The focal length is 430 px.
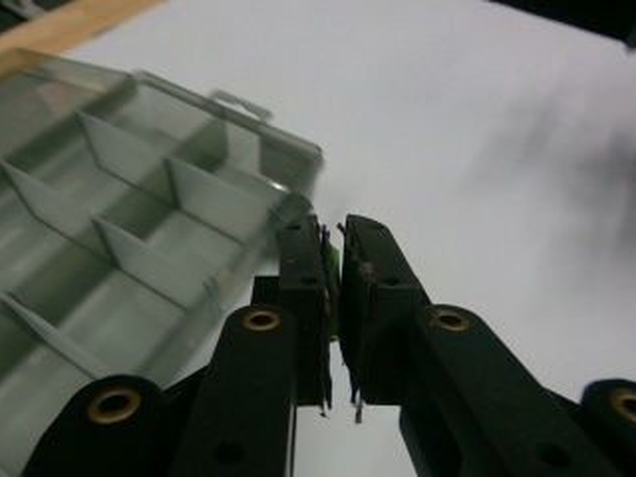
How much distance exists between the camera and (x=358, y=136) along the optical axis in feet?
0.995

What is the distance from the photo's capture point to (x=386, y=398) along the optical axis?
8.5cm

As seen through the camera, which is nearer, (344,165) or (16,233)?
(16,233)

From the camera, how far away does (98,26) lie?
1.272ft

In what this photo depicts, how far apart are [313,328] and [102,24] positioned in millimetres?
428

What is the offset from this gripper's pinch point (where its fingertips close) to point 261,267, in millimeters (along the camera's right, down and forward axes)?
(-32, 8, 111)

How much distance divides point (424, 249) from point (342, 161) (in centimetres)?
8.0

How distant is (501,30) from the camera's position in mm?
412

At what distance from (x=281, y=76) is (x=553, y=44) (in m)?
0.258

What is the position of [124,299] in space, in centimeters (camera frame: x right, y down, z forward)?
(-9.7, 3.0, 20.8)

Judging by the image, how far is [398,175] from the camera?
0.284 m

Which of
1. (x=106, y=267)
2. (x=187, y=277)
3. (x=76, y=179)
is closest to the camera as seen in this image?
(x=187, y=277)

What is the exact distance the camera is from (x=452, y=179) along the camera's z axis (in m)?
0.288

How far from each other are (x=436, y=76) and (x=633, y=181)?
15.9 cm

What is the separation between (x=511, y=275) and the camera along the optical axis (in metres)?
0.247

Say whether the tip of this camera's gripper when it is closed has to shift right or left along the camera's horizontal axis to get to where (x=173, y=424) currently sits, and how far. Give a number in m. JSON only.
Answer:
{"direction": "left", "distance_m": 0.022}

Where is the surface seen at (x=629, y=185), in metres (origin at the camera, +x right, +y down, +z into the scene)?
(0.209, -0.035, 0.303)

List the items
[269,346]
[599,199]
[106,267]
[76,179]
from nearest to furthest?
[269,346], [106,267], [76,179], [599,199]

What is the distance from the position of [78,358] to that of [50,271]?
3.9 cm

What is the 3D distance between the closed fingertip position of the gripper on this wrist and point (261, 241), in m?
0.093

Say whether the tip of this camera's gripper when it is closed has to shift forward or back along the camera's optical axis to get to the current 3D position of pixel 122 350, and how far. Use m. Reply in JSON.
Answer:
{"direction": "forward", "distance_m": 0.080}

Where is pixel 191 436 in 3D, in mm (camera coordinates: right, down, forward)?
(-15, 23, 49)

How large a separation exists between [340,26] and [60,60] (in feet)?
0.767

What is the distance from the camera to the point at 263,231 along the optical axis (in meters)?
0.199

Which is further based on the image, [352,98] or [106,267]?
[352,98]

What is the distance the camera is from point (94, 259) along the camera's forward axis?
0.198 m

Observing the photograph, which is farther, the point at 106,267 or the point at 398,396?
the point at 106,267
